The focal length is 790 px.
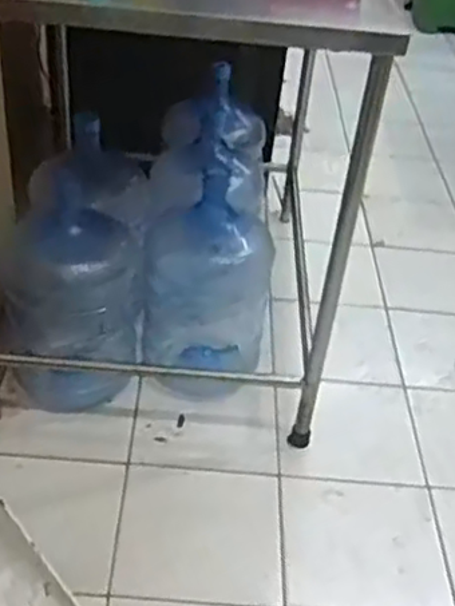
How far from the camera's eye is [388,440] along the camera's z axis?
5.736 ft

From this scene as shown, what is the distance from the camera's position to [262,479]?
1.593m

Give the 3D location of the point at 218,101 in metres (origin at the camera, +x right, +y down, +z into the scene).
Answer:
(-0.025, -0.562, 2.250)

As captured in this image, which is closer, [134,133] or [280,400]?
[280,400]

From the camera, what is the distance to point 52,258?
1733 millimetres

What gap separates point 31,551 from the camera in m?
1.384

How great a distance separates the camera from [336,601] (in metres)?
1.408

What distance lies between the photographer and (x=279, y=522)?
1.532 m

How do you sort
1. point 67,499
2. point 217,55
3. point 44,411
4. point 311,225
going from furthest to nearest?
point 311,225, point 217,55, point 44,411, point 67,499

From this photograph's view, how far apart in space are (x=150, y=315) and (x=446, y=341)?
911mm

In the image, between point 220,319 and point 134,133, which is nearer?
point 220,319

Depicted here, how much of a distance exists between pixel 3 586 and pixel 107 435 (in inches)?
19.00

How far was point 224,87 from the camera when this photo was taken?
2.239 m

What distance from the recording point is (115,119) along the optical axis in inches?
90.52

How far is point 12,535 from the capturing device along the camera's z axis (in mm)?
1396

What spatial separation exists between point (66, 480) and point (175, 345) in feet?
1.378

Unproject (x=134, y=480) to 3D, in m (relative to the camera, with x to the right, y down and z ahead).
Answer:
(-0.194, 0.371, 1.617)

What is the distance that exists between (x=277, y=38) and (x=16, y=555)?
39.38 inches

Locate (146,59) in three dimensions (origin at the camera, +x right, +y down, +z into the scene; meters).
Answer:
(-0.226, -0.672, 2.235)

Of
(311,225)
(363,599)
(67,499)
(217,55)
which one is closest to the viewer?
(363,599)

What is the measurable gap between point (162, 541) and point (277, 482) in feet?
0.874

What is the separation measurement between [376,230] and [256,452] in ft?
3.674
